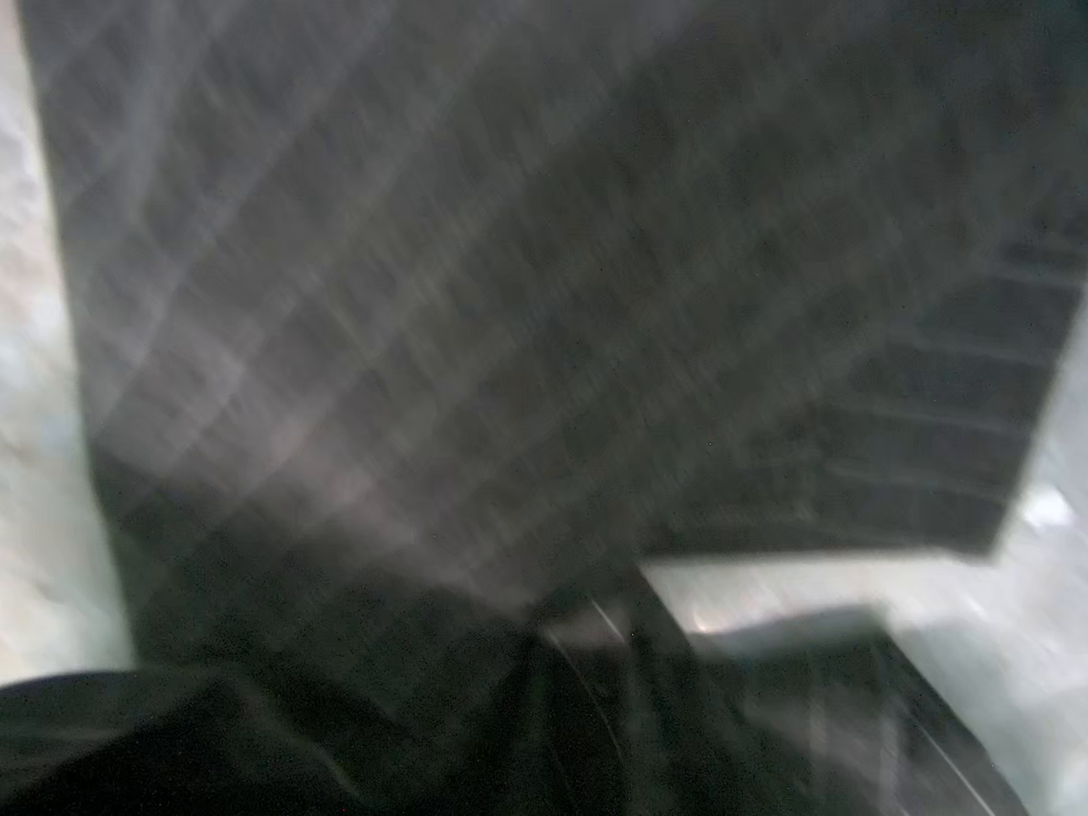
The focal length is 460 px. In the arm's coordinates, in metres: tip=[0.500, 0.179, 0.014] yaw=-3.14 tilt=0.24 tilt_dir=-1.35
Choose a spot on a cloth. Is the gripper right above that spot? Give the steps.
Cloth: pixel (539, 293)
Spot straight below the gripper: (574, 663)
Offset right in the picture ~ -0.006 m
Offset up in the picture ~ 0.070 m
Picture right, in the arm's axes = (cos(yaw), sin(yaw)) = (cos(-3.14), sin(-3.14)) = (-1.000, -0.002)
Picture up, in the arm's axes = (-sin(yaw), cos(yaw)) = (0.002, -1.000)
Move = offset right * picture right + offset up * picture up = -0.006 * (-1.000, -0.002) + 0.070 * (0.002, -1.000) = (0.006, -0.070) m
Goal = tip + move = (0.500, 0.179) + (0.006, -0.070) = (0.506, 0.109) m
Length of the move = sqrt(0.006**2 + (-0.070)**2) = 0.070 m
Lined up (within 0.02 m)? 0.070 >= 0.02, so no
